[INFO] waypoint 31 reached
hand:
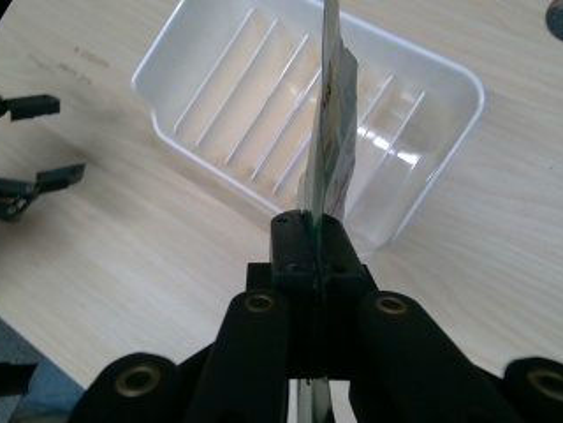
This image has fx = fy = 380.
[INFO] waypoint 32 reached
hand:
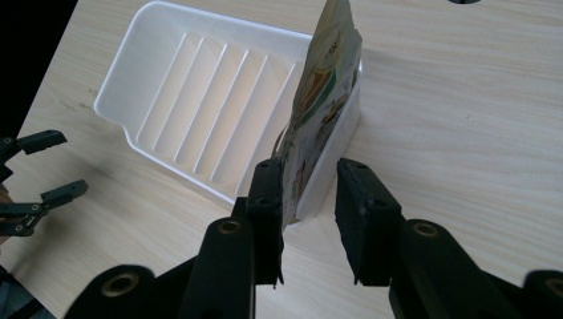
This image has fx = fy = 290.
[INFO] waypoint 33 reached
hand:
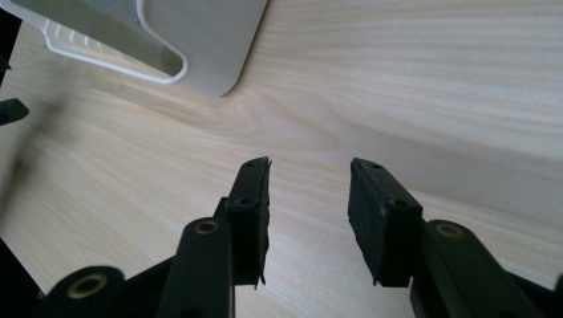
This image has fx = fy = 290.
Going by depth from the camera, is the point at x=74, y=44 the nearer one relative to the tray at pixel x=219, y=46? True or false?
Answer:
False
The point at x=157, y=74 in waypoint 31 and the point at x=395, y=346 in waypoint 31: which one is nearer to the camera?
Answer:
The point at x=395, y=346 in waypoint 31
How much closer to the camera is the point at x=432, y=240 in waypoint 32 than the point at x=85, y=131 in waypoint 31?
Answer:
0.337m
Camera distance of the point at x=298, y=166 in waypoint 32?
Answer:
Around 0.169m
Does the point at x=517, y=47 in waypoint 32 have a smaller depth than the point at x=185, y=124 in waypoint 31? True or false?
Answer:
True
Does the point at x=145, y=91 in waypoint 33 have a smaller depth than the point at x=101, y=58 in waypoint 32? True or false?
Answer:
True
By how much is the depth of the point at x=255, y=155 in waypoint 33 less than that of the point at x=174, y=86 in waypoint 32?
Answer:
0.089m
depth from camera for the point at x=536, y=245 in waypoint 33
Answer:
Around 0.122m
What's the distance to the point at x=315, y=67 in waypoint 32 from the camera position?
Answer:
Around 0.136m
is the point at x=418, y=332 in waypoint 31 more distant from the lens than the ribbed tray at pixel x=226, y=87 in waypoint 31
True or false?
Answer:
False
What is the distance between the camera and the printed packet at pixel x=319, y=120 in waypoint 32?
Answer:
Around 0.168m
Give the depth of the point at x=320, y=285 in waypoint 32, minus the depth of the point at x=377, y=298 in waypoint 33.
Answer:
0.116m
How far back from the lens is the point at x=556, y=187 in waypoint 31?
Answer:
Around 0.317m
